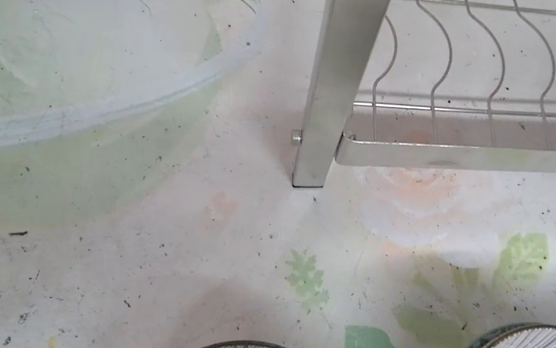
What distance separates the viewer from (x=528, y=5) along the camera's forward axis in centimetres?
34.9

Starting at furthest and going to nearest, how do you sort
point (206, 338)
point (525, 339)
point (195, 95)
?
point (195, 95), point (206, 338), point (525, 339)

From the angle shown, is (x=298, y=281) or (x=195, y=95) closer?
(x=298, y=281)

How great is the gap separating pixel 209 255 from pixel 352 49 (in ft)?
0.508

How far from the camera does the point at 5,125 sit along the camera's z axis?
0.297 meters

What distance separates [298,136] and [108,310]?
5.40 inches

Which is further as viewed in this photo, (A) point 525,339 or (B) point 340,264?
(B) point 340,264

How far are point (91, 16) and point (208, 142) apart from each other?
0.120 meters

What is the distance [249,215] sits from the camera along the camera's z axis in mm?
282

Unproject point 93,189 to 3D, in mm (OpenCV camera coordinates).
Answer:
(-106, 8, 285)

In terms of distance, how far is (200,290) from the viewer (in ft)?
0.874

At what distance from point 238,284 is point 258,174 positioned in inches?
2.58

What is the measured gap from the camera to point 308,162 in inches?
10.06

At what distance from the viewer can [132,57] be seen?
1.040ft

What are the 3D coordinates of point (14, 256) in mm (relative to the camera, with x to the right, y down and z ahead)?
(-142, 42, 270)

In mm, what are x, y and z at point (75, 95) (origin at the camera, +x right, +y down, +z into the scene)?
(-126, -47, 306)

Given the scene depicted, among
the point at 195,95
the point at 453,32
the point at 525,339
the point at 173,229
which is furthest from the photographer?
the point at 453,32

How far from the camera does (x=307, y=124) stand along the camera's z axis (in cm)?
21.7

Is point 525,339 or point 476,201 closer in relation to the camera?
point 525,339

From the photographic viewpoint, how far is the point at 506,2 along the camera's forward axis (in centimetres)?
34.9

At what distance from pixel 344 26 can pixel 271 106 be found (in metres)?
0.157

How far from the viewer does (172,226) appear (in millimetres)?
278

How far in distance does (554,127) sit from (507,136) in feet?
0.140
